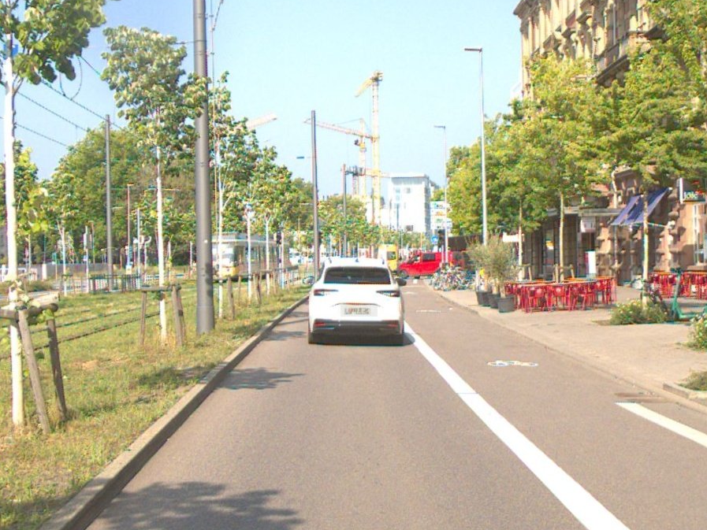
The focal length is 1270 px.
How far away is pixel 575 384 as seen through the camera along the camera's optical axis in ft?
54.1

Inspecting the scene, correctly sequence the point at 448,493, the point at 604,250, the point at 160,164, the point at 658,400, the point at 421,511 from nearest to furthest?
the point at 421,511 < the point at 448,493 < the point at 658,400 < the point at 160,164 < the point at 604,250

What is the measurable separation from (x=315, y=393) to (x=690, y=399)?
4325 mm

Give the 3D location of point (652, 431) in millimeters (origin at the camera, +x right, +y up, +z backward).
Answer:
(2798, -1489, -11908)

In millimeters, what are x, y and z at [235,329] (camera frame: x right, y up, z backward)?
(-2445, -1279, -26361)

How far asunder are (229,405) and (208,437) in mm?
2459

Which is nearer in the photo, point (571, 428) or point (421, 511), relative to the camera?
point (421, 511)

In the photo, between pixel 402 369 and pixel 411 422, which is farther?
pixel 402 369

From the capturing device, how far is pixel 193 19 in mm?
26107

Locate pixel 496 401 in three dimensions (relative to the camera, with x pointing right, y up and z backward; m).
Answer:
(1.63, -1.48, -14.56)

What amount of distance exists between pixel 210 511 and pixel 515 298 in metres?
30.4

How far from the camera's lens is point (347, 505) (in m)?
7.98

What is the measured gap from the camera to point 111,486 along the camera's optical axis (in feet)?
27.0

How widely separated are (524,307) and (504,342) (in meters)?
11.9

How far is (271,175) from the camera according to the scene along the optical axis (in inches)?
1992

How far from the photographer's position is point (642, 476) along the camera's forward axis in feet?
30.7

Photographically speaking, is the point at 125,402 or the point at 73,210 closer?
the point at 125,402

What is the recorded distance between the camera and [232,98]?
102 feet

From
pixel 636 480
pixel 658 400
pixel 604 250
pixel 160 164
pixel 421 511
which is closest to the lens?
pixel 421 511

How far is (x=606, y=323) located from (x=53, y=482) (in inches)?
827

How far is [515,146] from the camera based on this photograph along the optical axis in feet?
136

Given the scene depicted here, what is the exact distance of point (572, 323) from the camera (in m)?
29.0

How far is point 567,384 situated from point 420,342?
794cm
